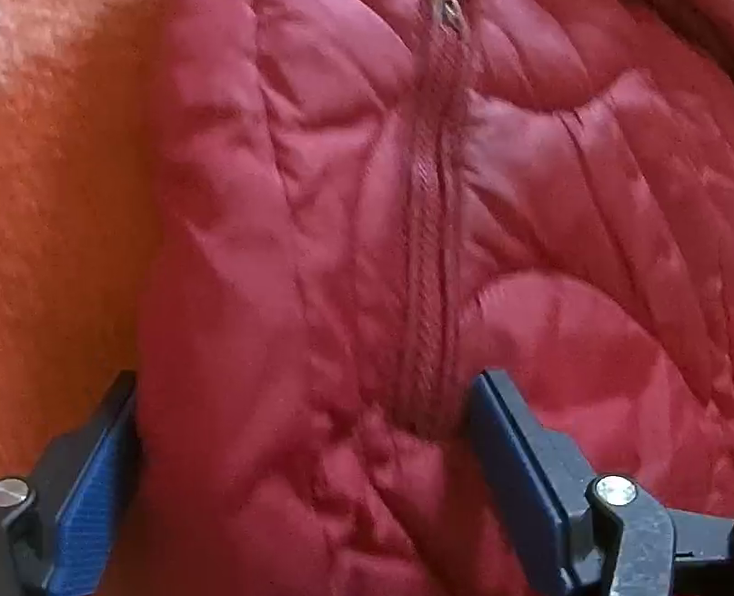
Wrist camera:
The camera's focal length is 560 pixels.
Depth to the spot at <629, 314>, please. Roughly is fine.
17 cm
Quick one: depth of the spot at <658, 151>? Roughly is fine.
21 cm
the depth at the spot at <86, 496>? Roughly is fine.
8 cm
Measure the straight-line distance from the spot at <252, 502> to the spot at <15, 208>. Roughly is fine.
9 cm
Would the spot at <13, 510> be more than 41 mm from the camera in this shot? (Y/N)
Y
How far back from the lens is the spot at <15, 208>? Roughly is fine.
11 cm
